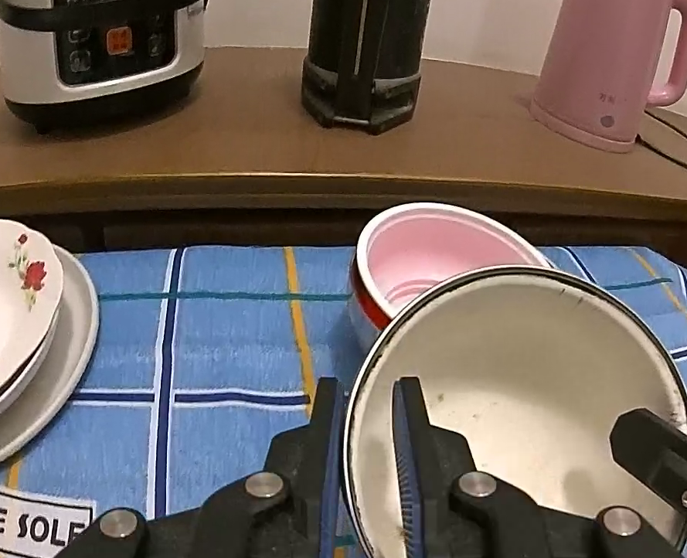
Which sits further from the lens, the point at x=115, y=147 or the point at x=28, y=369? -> Looks like the point at x=115, y=147.
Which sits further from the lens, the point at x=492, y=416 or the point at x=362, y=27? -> Looks like the point at x=362, y=27.
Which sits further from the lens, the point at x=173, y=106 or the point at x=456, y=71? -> Looks like the point at x=456, y=71.
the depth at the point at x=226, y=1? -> 575 mm, roughly.
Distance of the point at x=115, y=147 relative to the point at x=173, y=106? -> They're about 98 mm apart.
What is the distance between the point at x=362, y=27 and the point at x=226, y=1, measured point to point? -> It's about 354 mm.
